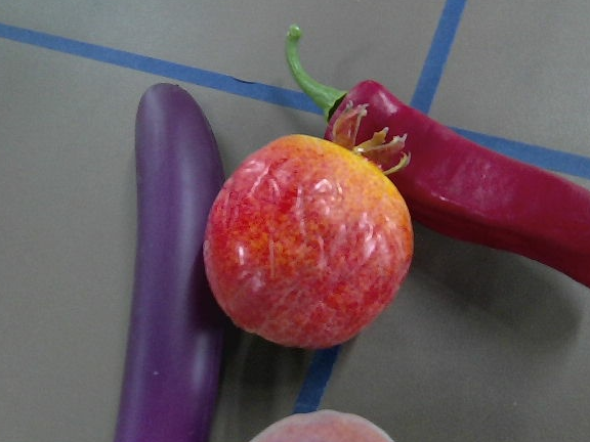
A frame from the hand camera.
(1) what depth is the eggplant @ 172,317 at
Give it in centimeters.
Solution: Maybe 18.6 centimeters.
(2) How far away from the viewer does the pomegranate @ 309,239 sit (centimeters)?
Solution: Approximately 14.8 centimeters.
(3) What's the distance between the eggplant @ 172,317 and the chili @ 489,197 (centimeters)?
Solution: They're about 12.9 centimeters apart.
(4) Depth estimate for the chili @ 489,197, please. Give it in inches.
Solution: Roughly 6.8 inches from the viewpoint.
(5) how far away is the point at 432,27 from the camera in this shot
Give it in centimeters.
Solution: Close to 24.7 centimeters.
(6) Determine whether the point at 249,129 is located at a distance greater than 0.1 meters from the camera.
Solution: yes
